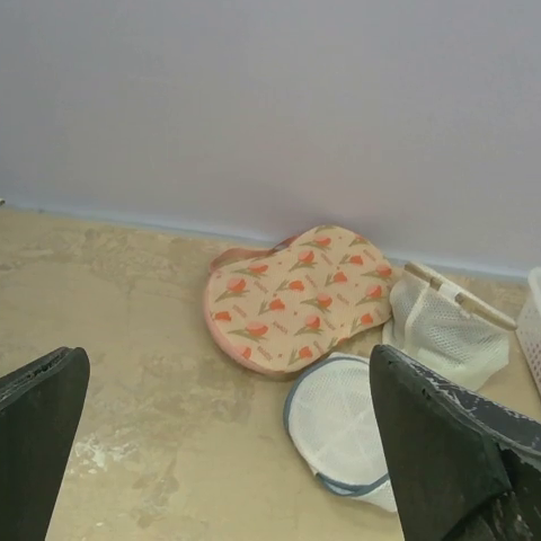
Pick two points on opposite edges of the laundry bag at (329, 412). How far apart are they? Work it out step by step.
True span ~ 15.7 cm
Endpoints: (320, 363), (346, 497)
Apparent span = sqrt((346 - 320)**2 + (497 - 363)**2) = 136 px
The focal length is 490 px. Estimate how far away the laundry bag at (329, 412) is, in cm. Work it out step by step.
Depth = focal length * true span / apparent span = 490 * 15.7 / 136 = 56.6 cm
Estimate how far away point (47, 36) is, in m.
0.547
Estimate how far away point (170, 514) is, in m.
0.495
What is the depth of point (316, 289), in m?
0.681
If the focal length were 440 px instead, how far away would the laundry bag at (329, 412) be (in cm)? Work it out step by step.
Depth = focal length * true span / apparent span = 440 * 15.7 / 136 = 50.8 cm
